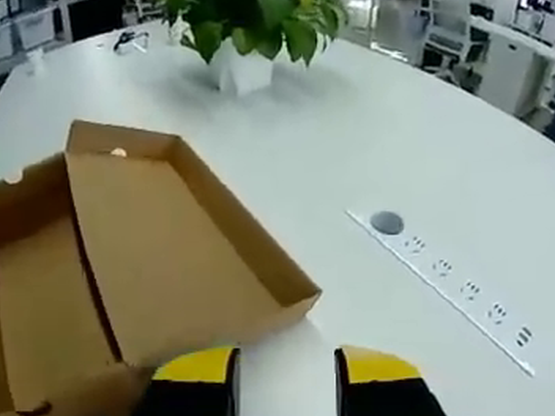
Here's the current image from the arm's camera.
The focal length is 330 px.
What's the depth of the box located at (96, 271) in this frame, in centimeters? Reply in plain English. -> The range from the camera to the box located at (96, 271) is 21.8 cm.
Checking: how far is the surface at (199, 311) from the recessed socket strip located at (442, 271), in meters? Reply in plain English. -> The straight-line distance between the surface at (199, 311) and the recessed socket strip located at (442, 271) is 0.256 m.
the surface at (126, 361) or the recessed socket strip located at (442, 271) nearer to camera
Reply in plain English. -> Measured from the camera, the closer of the surface at (126, 361) and the recessed socket strip located at (442, 271) is the surface at (126, 361).
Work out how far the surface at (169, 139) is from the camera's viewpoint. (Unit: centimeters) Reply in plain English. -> Looking through the camera, the surface at (169, 139) is about 42.8 cm away.
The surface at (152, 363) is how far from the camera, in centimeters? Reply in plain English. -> In this image, the depth of the surface at (152, 363) is roughly 17.7 cm.
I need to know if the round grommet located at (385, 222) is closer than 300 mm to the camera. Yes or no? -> No.
